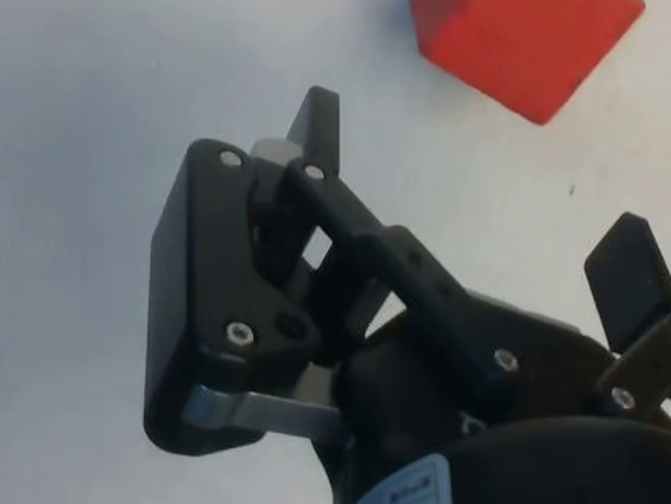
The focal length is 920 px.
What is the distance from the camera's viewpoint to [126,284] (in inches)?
15.90

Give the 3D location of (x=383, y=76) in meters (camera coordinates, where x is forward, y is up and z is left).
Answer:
(0.348, 0.065, -0.018)

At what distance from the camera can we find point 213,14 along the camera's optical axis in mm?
333

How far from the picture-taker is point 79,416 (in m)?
0.452

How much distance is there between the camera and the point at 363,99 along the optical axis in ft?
1.158

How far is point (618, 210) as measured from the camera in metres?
0.385

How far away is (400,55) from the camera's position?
0.343m

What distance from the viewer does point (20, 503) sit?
1.607 ft

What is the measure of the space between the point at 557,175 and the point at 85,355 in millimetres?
226

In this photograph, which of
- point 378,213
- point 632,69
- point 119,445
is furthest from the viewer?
point 119,445

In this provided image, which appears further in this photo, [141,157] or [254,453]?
[254,453]

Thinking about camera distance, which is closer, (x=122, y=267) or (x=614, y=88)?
(x=614, y=88)

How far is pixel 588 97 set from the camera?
1.162ft

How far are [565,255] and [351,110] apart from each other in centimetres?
11.7

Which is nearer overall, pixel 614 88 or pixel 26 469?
pixel 614 88

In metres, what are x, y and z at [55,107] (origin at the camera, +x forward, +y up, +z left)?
(0.353, 0.054, 0.104)

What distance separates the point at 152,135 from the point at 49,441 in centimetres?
18.6

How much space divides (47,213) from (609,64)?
0.747 feet

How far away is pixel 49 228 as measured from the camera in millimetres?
385

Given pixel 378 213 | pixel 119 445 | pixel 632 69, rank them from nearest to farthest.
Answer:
pixel 632 69
pixel 378 213
pixel 119 445

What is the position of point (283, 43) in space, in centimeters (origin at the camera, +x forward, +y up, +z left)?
(33.9, 7.5, 1.9)

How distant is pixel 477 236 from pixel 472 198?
0.064 feet

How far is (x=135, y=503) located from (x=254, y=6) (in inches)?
11.19
